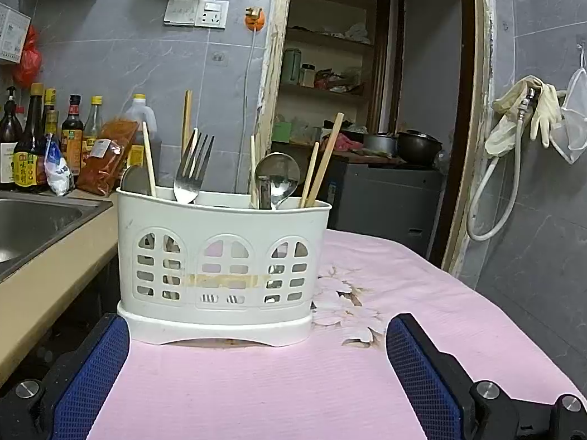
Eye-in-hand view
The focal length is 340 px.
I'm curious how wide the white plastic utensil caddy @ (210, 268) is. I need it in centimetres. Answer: 17.1 cm
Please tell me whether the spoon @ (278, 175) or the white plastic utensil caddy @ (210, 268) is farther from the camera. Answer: the spoon
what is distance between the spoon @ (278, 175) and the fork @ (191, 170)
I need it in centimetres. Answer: 7.9 cm
